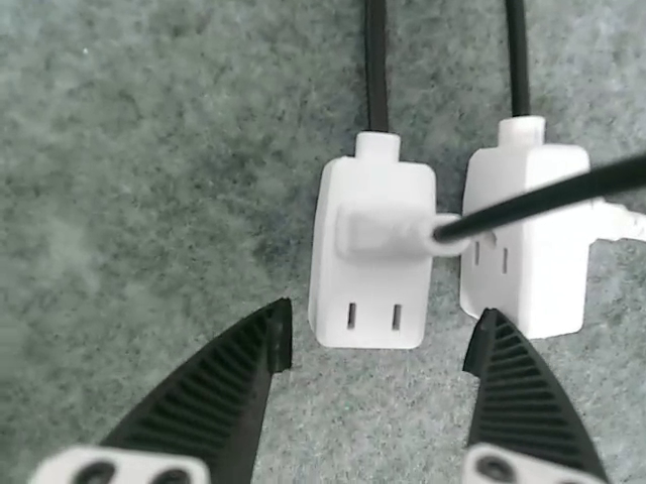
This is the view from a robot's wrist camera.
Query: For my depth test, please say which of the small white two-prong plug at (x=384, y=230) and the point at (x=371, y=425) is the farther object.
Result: point at (x=371, y=425)
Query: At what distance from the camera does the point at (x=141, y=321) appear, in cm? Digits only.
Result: 13.2
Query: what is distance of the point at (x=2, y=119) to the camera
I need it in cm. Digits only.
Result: 11.6
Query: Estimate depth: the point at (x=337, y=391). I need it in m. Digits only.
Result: 0.149
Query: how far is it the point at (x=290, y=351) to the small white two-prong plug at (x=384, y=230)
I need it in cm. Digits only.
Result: 3.9
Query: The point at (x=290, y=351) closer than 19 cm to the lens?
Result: Yes.
